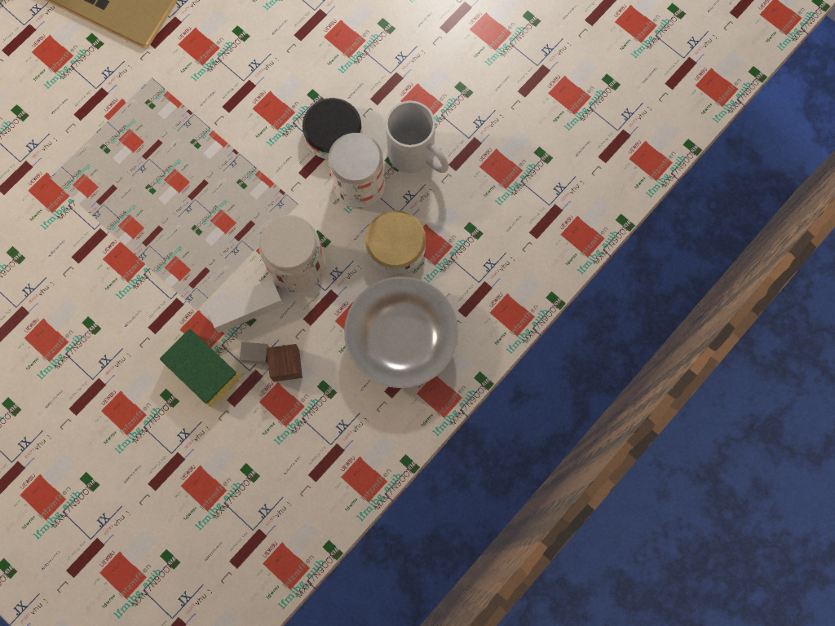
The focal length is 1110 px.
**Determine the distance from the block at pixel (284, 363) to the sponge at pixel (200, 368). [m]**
0.11

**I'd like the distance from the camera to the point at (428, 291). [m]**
1.53

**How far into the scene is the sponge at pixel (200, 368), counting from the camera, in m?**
1.50

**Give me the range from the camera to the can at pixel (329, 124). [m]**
1.59

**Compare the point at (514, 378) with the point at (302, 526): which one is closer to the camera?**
point at (302, 526)

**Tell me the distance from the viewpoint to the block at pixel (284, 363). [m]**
1.50

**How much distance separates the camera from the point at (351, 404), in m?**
1.53

